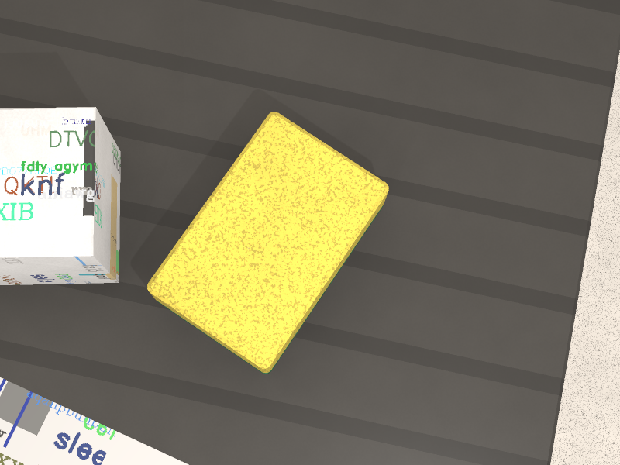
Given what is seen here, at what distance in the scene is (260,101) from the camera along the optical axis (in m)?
0.56

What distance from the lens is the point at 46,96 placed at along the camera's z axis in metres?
0.56

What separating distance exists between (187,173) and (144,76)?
57mm

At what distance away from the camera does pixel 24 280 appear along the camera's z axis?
20.64 inches

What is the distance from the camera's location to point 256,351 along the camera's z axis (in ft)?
1.63

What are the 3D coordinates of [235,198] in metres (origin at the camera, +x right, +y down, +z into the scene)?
(-0.035, -0.016, 0.511)

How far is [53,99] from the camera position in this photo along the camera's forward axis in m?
0.56

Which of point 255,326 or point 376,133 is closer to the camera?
point 255,326

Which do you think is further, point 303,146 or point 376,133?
point 376,133

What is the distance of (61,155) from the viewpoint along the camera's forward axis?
0.47 metres

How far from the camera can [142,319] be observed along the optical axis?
53.3 centimetres

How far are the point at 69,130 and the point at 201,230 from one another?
0.08 metres

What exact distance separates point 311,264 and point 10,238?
0.444 feet

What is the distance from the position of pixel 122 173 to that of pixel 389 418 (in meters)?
0.18

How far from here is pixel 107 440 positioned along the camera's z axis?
521mm

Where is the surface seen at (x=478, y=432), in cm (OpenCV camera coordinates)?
(8.1, 9.7, 52.5)

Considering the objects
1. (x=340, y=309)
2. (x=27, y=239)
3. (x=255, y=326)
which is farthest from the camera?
(x=340, y=309)
